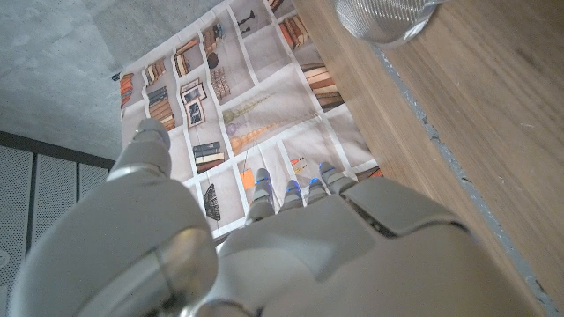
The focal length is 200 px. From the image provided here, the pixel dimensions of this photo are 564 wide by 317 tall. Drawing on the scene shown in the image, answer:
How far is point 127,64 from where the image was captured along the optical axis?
943 mm

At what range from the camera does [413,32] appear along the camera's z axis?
206 mm

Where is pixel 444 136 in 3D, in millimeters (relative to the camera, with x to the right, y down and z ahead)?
(210, -30, 248)

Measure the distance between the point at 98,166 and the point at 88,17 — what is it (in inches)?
38.20

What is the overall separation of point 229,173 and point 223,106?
0.238m

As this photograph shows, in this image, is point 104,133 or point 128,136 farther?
point 104,133

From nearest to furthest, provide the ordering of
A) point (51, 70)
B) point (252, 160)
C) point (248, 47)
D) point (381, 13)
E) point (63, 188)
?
point (381, 13) → point (252, 160) → point (248, 47) → point (51, 70) → point (63, 188)

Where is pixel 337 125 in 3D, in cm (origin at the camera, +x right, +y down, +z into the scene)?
(17.6, -10.1, 57.6)

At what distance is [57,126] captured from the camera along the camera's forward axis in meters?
1.103

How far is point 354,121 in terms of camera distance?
1.849 feet

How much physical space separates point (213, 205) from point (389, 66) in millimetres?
539

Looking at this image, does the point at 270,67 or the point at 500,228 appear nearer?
the point at 500,228

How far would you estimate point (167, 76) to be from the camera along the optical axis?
0.830 metres

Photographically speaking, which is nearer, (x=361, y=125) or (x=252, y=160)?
(x=361, y=125)

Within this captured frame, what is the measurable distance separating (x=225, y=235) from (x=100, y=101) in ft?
3.495

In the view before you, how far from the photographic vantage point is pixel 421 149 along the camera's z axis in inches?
12.01

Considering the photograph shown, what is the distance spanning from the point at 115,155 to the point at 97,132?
24.5cm

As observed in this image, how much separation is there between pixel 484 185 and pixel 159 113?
3.008 feet

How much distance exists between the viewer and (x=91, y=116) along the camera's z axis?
1.123 meters

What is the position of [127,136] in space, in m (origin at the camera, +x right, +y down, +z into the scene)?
(-0.603, -0.097, 0.791)

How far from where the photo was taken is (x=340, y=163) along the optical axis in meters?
0.546

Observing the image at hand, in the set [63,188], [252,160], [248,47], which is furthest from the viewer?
[63,188]

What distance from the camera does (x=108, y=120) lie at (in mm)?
1173
